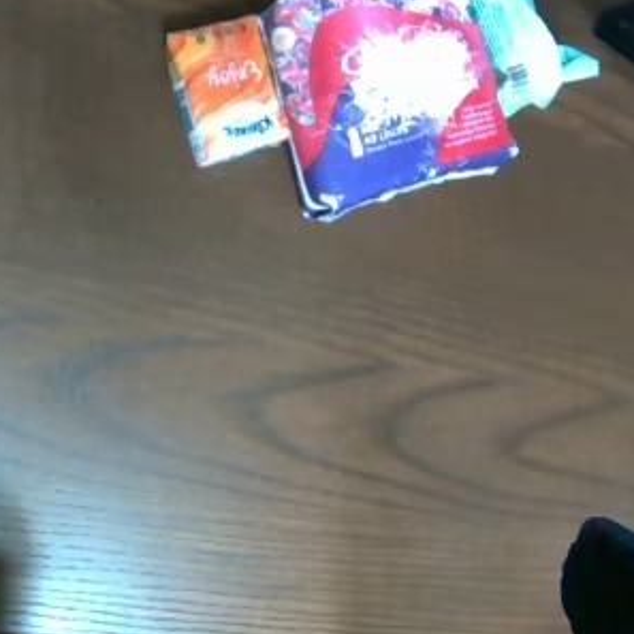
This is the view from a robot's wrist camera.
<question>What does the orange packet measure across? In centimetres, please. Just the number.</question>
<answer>5.4</answer>
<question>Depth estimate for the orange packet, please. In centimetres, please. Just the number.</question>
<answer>38.5</answer>
